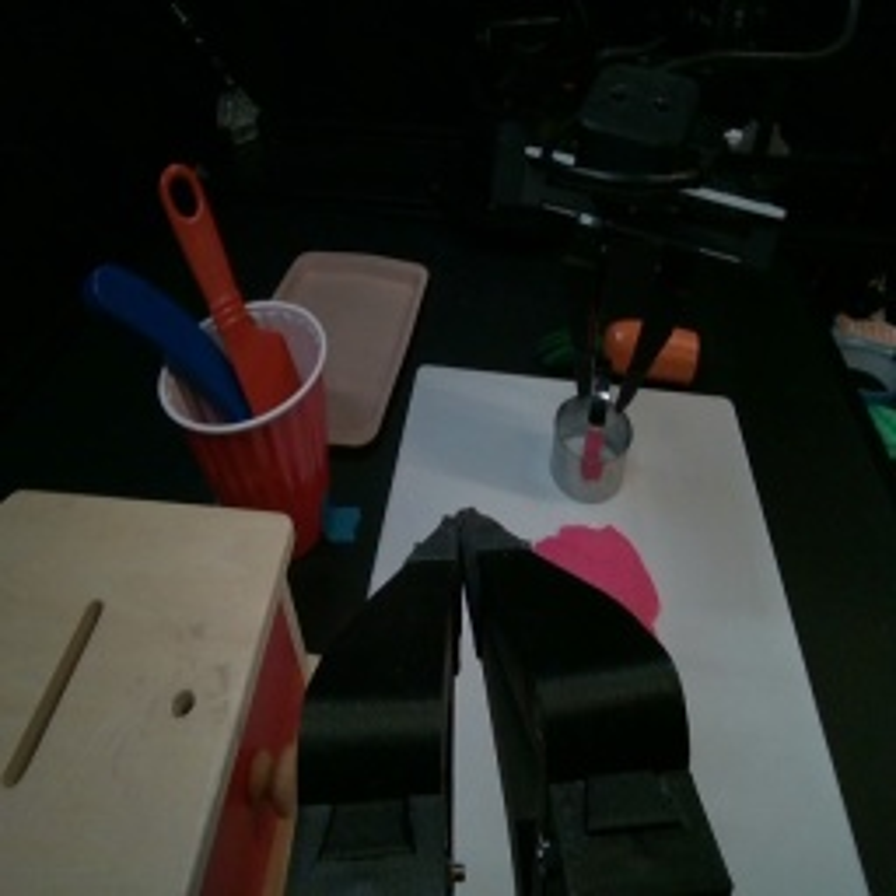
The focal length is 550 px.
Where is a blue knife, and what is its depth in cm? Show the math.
Pixel: (159, 309)
Edges: (161, 357), (195, 318)
Size in the image = √((195 − 161)² + (357 − 318)²) = 52 px
True size ≈ 2.8 cm
Depth = focal length × true size ÷ size in the image = 550 × 2.8 ÷ 52 = 29.6 cm
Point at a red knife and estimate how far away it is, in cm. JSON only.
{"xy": [208, 253], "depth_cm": 32.0}
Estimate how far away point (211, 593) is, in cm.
23.0
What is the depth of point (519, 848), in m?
0.100
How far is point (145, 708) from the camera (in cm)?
20.2
